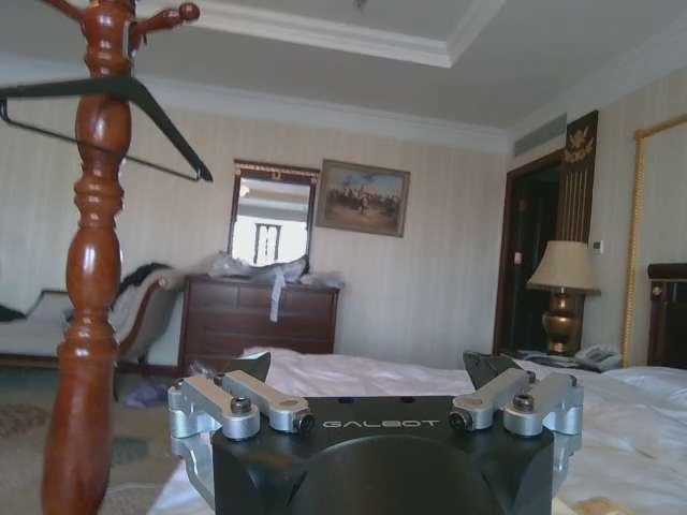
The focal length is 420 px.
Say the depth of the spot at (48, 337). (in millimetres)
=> It's 2843 mm away.
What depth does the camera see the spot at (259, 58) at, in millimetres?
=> The camera is 3097 mm from the spot at (259, 58).
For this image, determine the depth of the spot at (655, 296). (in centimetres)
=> About 221.1 cm from the camera.
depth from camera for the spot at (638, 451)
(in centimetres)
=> It's 103.4 cm away.
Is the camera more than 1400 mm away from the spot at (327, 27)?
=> Yes
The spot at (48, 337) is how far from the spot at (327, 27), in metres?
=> That's roughly 2.814 m.
